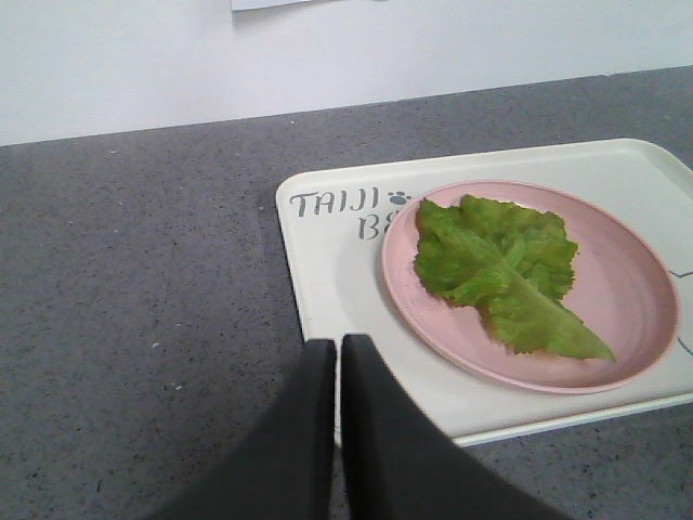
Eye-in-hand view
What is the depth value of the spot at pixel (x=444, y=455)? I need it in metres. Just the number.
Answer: 0.073
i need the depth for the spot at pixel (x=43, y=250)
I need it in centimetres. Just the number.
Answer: 41.4
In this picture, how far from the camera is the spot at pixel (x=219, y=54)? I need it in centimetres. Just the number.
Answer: 51.6
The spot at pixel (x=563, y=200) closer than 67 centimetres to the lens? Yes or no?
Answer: yes
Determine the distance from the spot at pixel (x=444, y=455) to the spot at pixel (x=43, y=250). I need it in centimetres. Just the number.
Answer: 41.6
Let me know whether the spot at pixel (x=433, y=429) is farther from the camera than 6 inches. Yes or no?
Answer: no
